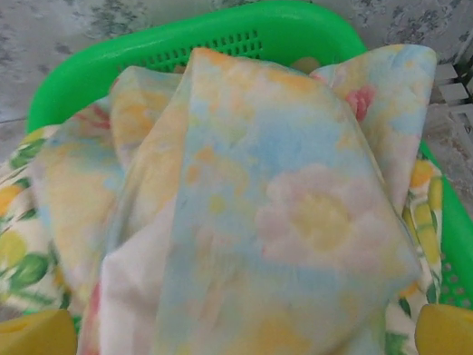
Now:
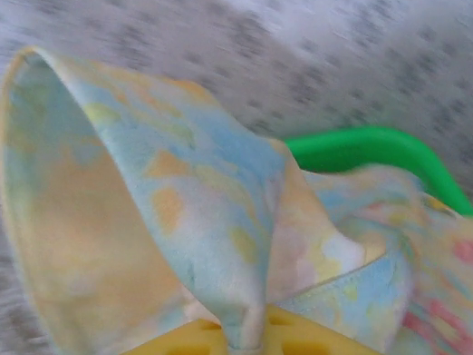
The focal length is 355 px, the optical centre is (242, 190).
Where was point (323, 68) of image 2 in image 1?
out of view
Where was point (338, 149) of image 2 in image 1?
[227, 36]
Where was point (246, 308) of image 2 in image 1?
moved
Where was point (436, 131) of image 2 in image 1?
[362, 3]
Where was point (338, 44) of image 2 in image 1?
out of view
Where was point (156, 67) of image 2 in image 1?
out of view
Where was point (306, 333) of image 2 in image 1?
on the gripper
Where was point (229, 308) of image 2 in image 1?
moved
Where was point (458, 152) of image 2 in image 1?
[394, 35]
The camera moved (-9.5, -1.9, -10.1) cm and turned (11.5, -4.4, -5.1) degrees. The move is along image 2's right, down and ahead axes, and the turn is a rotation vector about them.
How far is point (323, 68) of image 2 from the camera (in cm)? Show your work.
In image 1: out of view, so can't triangulate
Depth by eye ≈ 36.9 cm
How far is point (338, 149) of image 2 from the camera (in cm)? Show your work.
In image 1: (227, 36)
Lens distortion: small
Corrected for the turn = (227, 36) rotated by (-11.5, 4.4, 5.1) degrees = (264, 115)
Parallax in x = 264 − 338 = -74 px
Pixels from centre = 264 − 242 = 22 px
Depth = (focal length × move right − pixels from centre × move ahead) ÷ parallax = (355 × (-9.5) − 22 × (-10.1)) ÷ (-74) = (-3372.5 − (-222.2)) ÷ (-74) = -3150.3 ÷ (-74) = 42.6 cm
